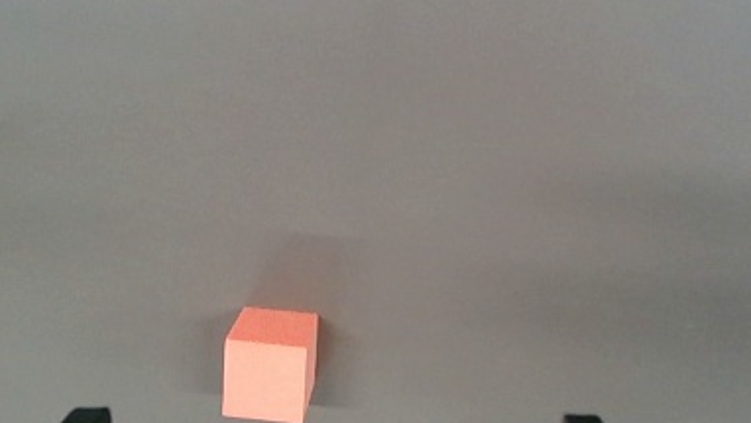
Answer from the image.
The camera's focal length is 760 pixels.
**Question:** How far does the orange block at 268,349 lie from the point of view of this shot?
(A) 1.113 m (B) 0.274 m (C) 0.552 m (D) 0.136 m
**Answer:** C

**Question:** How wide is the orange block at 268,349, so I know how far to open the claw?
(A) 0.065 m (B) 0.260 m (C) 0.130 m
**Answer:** A

